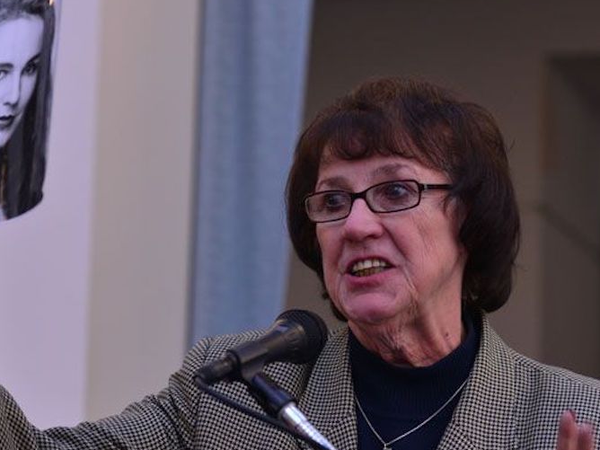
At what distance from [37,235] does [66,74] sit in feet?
1.29

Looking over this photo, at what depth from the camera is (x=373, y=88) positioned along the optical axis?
4.90m

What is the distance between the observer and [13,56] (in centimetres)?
391

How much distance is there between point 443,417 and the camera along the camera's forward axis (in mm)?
4726

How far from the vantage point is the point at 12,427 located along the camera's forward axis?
4.17 m

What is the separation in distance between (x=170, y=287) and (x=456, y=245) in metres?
3.20

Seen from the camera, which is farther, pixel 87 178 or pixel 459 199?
pixel 87 178

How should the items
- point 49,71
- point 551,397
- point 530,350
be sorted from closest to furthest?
point 49,71 < point 551,397 < point 530,350

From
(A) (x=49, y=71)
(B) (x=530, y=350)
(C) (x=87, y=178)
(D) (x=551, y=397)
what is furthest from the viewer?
(B) (x=530, y=350)

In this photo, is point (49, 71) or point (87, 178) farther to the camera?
point (87, 178)

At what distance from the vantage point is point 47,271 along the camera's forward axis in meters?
7.42

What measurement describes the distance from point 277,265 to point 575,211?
5812 millimetres

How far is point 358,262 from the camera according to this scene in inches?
179

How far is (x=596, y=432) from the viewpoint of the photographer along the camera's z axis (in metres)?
4.50

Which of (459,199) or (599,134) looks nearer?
(459,199)

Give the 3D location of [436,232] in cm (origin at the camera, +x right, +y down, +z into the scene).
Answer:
(20, 1, 471)

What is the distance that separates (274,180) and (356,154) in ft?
11.1

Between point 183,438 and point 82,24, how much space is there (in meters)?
3.00

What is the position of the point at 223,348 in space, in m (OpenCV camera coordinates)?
(-0.11, 0.18, 4.68)

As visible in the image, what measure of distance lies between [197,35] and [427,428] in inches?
142

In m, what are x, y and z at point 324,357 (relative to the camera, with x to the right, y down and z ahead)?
(0.04, 0.20, 4.91)

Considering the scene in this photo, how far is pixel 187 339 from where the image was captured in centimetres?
802

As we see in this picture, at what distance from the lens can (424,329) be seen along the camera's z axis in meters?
4.75
